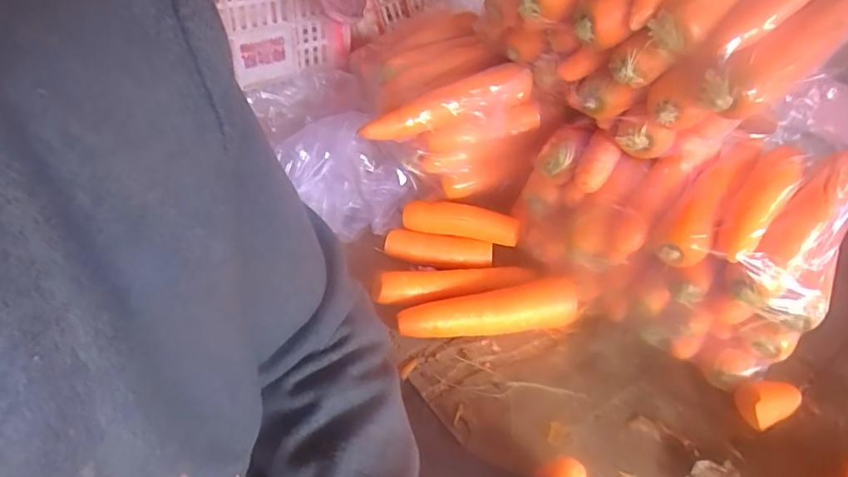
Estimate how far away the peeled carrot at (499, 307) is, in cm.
61.8
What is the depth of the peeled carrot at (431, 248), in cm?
69.3
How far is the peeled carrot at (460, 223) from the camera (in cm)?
69.3
